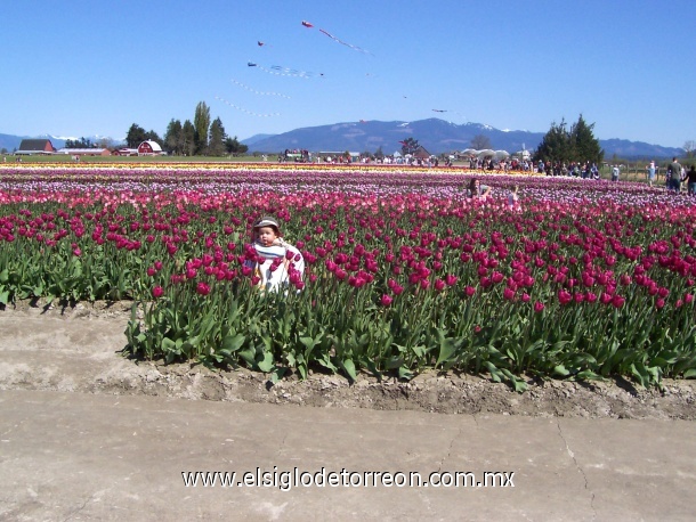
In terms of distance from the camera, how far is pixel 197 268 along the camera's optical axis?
5340 millimetres

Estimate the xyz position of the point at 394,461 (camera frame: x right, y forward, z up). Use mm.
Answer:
(235, 3758, -1019)

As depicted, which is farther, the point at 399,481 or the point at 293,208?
the point at 293,208

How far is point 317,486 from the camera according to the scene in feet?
11.4

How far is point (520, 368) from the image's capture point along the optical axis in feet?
15.6

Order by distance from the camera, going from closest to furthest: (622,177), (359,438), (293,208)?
1. (359,438)
2. (293,208)
3. (622,177)

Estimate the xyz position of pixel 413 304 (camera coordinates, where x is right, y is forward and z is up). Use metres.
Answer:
(0.45, 5.05, -0.30)

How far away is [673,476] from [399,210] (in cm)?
825

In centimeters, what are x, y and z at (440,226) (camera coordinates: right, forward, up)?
(127, 1005, 47)

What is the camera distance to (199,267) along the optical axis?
17.4ft

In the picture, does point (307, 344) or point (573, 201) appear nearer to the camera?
point (307, 344)

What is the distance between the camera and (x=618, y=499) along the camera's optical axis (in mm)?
3428

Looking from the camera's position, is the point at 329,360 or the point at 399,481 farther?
the point at 329,360

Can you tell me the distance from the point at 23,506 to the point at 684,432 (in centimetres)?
355

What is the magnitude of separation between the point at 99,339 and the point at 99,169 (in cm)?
2809

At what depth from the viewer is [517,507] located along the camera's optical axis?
3.32 metres

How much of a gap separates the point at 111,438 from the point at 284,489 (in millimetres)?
1082

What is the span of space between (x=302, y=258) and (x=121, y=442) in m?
2.79

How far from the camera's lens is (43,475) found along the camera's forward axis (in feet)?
11.3

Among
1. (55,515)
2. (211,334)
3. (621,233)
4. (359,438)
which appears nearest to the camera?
(55,515)

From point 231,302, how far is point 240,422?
108 centimetres

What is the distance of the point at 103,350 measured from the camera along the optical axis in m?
5.27

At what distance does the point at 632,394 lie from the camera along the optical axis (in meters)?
4.61
